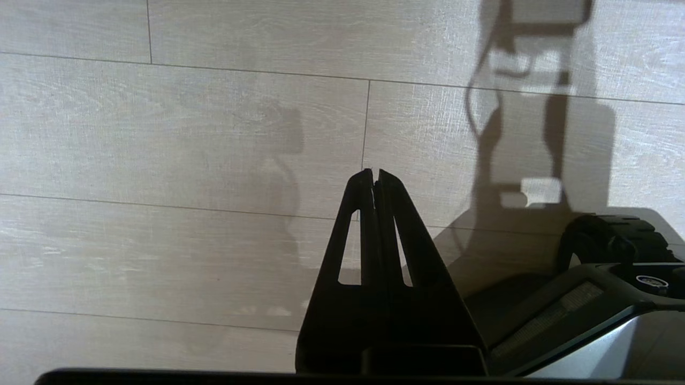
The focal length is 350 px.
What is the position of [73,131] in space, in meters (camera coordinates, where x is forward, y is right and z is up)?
(0.488, -0.379, 0.091)

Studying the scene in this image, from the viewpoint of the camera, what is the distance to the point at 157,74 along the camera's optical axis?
18.20 inches

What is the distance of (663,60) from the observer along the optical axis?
0.439 metres

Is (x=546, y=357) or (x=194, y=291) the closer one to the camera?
(x=546, y=357)

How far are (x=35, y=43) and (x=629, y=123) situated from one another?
791mm

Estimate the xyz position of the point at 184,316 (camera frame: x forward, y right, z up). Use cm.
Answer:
(57.1, -26.0, -19.9)

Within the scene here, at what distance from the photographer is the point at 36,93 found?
18.69 inches

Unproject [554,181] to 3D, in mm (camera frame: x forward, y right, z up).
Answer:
(487, 296, 21)

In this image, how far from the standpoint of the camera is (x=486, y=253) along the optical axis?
0.521 m

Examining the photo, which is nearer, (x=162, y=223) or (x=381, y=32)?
(x=381, y=32)

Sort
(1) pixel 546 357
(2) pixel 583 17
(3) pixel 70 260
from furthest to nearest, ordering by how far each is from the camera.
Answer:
(3) pixel 70 260, (2) pixel 583 17, (1) pixel 546 357

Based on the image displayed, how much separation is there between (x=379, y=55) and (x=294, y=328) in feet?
1.419

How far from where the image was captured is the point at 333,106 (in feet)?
1.533

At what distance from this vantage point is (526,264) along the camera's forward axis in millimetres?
525

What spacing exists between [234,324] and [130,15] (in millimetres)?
469

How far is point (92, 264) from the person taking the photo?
1.806 ft

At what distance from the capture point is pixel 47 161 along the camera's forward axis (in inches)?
19.78

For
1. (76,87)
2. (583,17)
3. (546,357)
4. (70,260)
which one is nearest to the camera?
(546,357)

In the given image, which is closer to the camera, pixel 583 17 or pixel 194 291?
pixel 583 17

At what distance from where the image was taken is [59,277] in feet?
1.834

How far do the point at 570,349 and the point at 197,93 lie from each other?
0.502 m

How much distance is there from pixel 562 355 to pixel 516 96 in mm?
316

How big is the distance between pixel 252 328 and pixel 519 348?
0.409m
